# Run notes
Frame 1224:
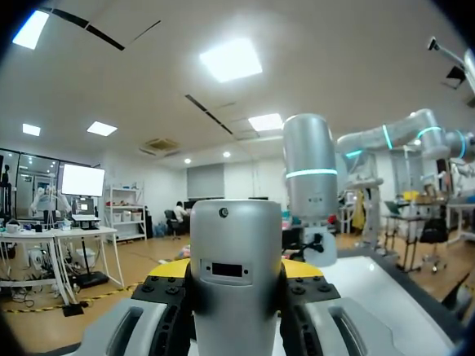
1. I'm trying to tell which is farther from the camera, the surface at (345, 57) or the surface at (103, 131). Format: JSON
{"value": "surface at (103, 131)"}
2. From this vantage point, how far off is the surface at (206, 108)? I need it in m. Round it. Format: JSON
{"value_m": 2.8}
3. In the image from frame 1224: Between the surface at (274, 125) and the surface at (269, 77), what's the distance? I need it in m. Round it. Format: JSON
{"value_m": 1.5}
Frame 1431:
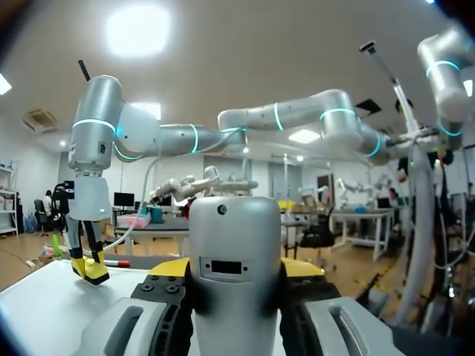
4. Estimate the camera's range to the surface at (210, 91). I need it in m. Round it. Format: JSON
{"value_m": 2.5}
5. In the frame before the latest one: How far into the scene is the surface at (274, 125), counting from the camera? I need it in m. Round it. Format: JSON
{"value_m": 3.5}
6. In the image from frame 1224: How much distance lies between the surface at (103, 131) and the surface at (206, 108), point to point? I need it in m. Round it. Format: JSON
{"value_m": 2.4}
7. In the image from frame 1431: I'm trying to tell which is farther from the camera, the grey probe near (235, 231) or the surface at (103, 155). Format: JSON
{"value": "surface at (103, 155)"}
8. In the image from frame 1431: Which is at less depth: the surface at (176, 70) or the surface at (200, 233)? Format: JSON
{"value": "surface at (200, 233)"}
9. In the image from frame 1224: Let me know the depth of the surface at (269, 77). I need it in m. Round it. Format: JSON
{"value_m": 2.0}
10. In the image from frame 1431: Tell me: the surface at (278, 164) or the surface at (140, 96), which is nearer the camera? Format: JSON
{"value": "surface at (140, 96)"}
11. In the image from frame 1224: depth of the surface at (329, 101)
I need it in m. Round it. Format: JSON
{"value_m": 2.5}
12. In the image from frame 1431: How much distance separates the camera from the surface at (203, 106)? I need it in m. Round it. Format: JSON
{"value_m": 2.9}
